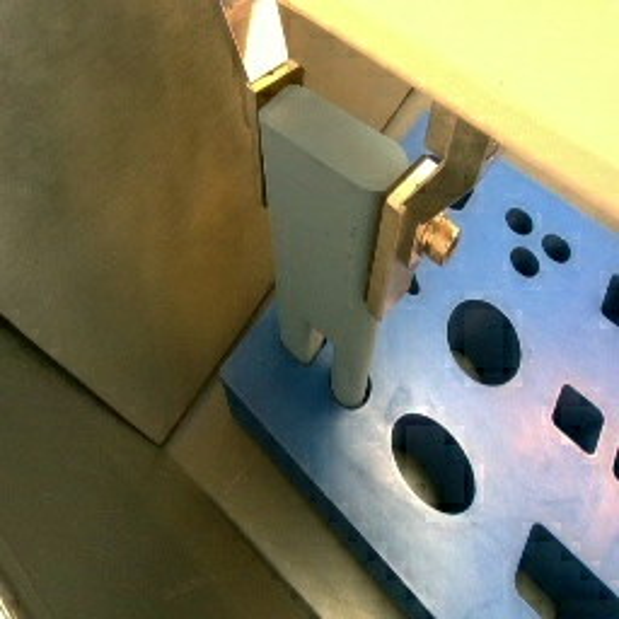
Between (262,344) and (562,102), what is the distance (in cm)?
17.4

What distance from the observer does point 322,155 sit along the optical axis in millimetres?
115

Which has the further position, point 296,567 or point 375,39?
point 296,567

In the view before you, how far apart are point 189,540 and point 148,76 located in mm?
191

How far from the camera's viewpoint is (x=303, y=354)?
8.19 inches

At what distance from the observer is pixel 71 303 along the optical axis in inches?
7.90

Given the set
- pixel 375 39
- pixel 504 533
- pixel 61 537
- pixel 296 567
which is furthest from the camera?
pixel 296 567

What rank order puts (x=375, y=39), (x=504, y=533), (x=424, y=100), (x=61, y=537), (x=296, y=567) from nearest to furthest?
(x=375, y=39) → (x=61, y=537) → (x=504, y=533) → (x=296, y=567) → (x=424, y=100)

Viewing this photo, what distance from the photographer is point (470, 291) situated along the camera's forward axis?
0.777ft

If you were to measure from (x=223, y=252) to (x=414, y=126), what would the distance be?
168 millimetres

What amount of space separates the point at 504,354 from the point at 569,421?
4.6cm

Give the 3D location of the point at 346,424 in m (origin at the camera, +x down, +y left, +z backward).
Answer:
(0.045, -0.024, -0.202)

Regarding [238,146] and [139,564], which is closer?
[139,564]

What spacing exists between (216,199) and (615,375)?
255mm

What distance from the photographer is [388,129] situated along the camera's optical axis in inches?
14.52

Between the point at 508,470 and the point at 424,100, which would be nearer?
the point at 508,470

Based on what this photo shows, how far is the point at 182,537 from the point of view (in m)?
0.17

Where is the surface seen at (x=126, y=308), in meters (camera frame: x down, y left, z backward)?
(-0.002, 0.102, -0.219)

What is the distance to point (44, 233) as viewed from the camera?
19.1 centimetres

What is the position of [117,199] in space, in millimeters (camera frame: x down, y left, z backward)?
(-48, 104, -212)

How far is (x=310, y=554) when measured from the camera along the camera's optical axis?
0.22m

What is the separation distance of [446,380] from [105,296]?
19.4 centimetres

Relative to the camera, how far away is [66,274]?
0.651 feet
